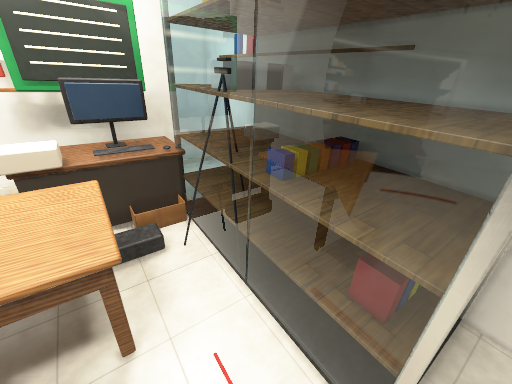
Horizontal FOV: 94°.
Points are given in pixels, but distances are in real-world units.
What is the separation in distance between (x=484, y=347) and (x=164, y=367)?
2128 millimetres

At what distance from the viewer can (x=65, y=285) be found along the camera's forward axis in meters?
1.094

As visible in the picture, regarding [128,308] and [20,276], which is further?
[128,308]

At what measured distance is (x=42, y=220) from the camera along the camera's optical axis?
4.617 feet

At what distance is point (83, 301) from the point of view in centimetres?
181.8

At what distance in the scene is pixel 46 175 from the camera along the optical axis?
82.53 inches

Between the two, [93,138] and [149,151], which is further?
[93,138]

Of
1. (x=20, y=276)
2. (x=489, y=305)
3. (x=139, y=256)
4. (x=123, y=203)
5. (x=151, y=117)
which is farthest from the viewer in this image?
(x=151, y=117)

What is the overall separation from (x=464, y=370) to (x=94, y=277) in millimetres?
2236

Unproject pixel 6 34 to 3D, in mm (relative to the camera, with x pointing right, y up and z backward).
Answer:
(-2238, 1413, -2144)

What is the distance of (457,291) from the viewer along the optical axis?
2.449 feet

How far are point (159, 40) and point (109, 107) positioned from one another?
1.827 meters

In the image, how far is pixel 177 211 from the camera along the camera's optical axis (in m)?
2.735

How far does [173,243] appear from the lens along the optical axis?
2.471m

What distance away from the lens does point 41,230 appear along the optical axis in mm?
1323

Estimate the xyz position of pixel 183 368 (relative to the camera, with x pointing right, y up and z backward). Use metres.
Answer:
(-0.437, -1.064, -1.441)

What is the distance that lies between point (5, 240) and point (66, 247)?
0.339 meters

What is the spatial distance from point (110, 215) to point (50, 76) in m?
1.513

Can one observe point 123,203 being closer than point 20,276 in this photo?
No

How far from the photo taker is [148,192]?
2687mm

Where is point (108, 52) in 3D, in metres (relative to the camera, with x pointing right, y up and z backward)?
(-1.601, 1.514, -2.594)

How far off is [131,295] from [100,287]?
793 millimetres

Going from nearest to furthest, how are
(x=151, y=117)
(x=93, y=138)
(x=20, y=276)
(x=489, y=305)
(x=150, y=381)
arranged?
1. (x=20, y=276)
2. (x=150, y=381)
3. (x=489, y=305)
4. (x=93, y=138)
5. (x=151, y=117)
